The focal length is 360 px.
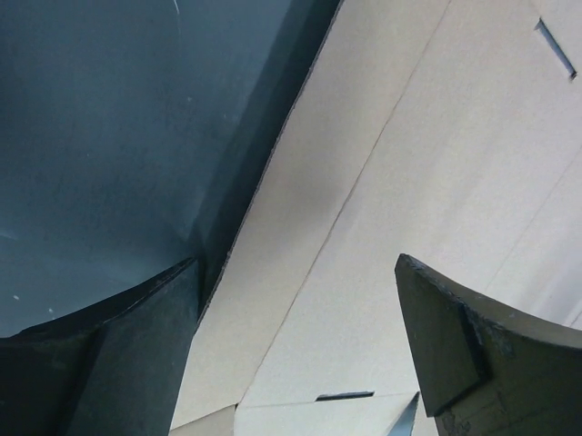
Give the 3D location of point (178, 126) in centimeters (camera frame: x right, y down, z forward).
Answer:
(-4.1, -3.2, 12.3)

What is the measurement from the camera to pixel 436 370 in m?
0.11

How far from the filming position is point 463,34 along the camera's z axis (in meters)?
0.16

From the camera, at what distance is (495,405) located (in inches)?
2.91

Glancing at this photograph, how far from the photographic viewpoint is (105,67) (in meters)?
0.10

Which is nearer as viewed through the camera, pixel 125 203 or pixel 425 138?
pixel 125 203

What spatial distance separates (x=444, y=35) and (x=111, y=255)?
6.63 inches

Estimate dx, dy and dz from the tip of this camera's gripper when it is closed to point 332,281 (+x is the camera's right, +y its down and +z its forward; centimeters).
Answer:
(1.9, 1.5, 4.6)

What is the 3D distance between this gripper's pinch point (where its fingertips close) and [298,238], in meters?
0.02

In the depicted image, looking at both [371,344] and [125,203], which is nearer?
[125,203]

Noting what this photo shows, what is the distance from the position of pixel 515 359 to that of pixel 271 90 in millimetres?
112

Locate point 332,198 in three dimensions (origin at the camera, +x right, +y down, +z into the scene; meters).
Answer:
(0.017, -0.010, 0.169)

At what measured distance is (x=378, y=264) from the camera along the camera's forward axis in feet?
0.68

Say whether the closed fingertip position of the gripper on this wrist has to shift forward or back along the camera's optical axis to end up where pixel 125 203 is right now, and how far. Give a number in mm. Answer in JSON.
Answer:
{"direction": "back", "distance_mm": 24}

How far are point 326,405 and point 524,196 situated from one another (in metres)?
0.20

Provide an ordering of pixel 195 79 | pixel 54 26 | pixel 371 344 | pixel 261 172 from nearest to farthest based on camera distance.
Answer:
1. pixel 54 26
2. pixel 195 79
3. pixel 261 172
4. pixel 371 344

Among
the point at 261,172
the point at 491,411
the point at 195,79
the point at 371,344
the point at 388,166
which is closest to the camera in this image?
the point at 491,411

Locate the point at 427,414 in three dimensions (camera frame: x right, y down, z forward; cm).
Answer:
(4.3, 6.4, 11.4)

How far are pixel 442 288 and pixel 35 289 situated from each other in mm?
137

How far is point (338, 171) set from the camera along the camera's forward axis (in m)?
0.16

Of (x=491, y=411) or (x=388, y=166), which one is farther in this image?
(x=388, y=166)

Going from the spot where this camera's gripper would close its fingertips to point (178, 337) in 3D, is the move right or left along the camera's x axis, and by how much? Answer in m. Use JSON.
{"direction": "left", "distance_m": 0.041}

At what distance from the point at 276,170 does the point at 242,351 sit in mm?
100

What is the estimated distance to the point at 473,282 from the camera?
0.27 meters

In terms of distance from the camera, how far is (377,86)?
0.15 m

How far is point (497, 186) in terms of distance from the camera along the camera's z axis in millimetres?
230

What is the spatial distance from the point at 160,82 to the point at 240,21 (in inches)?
1.31
